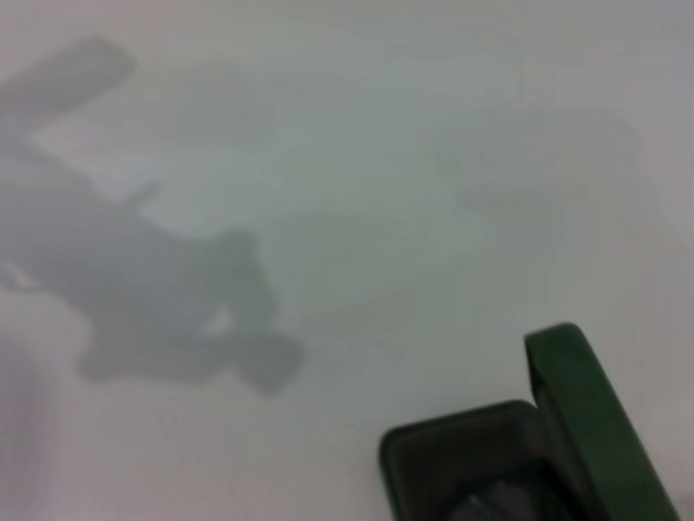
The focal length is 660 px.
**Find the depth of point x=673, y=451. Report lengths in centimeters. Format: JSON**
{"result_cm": 26.9}

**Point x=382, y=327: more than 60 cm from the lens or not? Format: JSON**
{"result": false}

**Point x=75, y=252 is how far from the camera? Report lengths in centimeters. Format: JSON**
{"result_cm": 31.5}

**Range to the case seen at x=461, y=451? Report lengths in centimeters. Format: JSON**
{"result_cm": 25.2}

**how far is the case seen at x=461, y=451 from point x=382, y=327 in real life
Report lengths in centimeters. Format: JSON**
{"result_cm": 6.7}

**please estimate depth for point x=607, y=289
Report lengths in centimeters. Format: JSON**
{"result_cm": 31.0}

